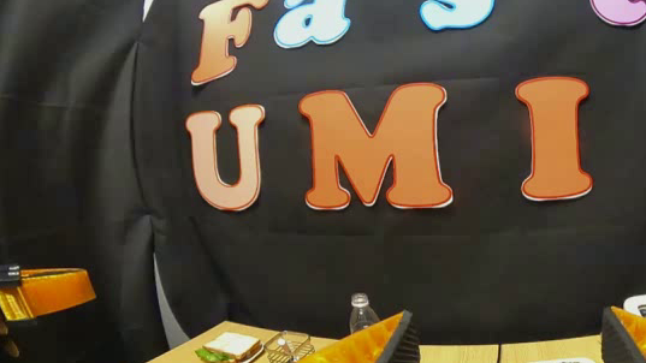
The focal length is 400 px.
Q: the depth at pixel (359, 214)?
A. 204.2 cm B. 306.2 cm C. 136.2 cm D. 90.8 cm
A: D. 90.8 cm
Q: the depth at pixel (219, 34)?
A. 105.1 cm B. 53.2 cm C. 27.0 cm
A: A. 105.1 cm
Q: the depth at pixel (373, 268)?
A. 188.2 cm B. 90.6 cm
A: B. 90.6 cm
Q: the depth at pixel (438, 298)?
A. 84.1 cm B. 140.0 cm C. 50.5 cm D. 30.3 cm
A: A. 84.1 cm
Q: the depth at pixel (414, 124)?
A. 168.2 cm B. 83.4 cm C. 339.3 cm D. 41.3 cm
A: B. 83.4 cm
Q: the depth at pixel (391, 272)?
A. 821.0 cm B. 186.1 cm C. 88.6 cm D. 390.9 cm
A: C. 88.6 cm
